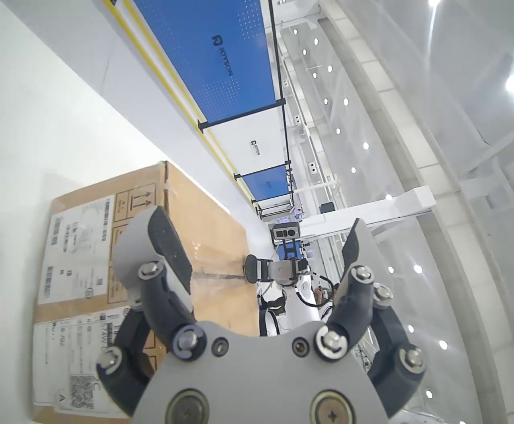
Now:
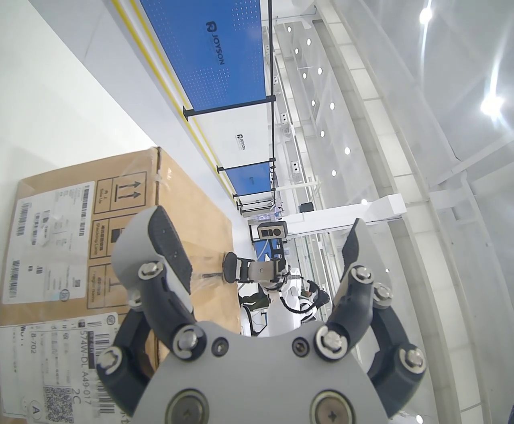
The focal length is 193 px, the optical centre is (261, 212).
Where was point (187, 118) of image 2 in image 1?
[202, 130]
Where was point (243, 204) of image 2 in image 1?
[262, 209]
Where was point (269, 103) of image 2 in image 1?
[279, 107]
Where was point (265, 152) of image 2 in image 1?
[280, 155]
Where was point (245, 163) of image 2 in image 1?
[260, 168]
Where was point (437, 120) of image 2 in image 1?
[458, 105]
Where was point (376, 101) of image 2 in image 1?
[392, 91]
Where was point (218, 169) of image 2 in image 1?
[235, 177]
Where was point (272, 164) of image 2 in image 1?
[288, 166]
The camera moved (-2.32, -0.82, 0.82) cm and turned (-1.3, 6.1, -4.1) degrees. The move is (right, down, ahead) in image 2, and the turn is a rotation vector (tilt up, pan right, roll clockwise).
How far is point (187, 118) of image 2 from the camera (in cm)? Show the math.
Match in image 1: (202, 130)
Lens distortion: small
Without the rotation = (202, 130) rotated by (1.3, -6.1, 4.1) degrees = (185, 117)
Shift in x = 185 - 187 = -2 px, too small to triangulate
Depth by eye ≈ 241.0 cm
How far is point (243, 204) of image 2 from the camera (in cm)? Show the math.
Match in image 1: (262, 209)
Lens distortion: small
Without the rotation = (262, 209) rotated by (1.3, -6.1, 4.1) degrees = (242, 204)
Shift in x = 242 - 243 = -1 px, too small to triangulate
Depth by eye ≈ 559.9 cm
